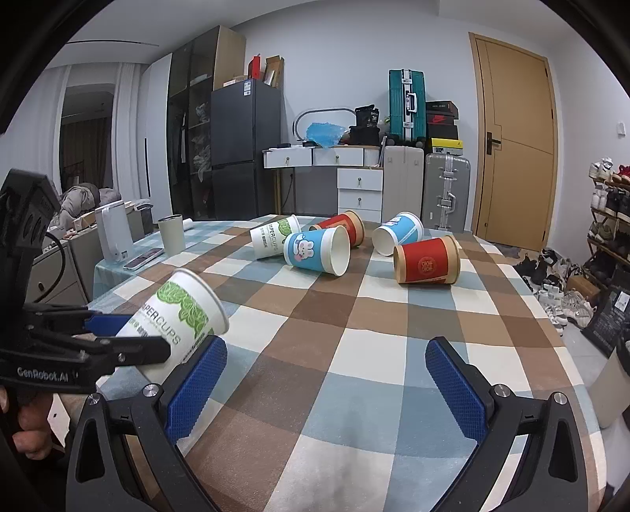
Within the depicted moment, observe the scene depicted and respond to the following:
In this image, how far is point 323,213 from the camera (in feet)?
7.70

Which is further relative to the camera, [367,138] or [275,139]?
[275,139]

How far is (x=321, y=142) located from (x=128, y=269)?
1.60 meters

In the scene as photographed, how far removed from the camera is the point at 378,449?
0.13 meters

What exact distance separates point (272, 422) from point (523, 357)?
262 millimetres

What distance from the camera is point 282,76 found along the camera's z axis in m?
1.92

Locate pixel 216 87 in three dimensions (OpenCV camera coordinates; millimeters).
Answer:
(-1094, -1847, 1699)

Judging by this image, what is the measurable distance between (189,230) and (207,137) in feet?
5.43

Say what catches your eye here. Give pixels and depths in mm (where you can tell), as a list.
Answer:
- cloth [354,334]: 247 mm
- white kettle [114,232]

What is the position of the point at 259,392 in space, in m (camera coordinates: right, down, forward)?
(-0.054, 0.099, 0.176)

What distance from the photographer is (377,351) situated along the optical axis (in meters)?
0.22

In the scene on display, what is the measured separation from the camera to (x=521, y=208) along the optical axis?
1.88 meters

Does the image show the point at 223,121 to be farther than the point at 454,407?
Yes

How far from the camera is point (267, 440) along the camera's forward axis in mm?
136

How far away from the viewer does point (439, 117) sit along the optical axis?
59.72 inches

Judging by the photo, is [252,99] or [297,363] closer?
[297,363]

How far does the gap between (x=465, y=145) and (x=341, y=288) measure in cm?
235.4

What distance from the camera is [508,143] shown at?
5.460 ft
